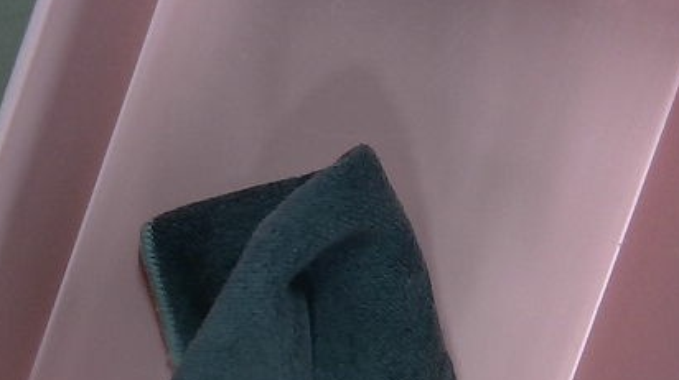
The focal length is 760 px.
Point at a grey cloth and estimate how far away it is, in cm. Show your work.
Position in the image: (305, 342)
Opposite edges: (172, 370), (431, 293)
Size in the image = sqrt((431 - 172)^2 + (370 - 293)^2) = 270 px
Real size ≈ 10.1 cm
Distance = focal length * real size / size in the image = 760 * 10.1 / 270 = 28.4 cm
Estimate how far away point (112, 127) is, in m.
0.319
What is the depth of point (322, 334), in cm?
30.1
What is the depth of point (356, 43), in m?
0.323
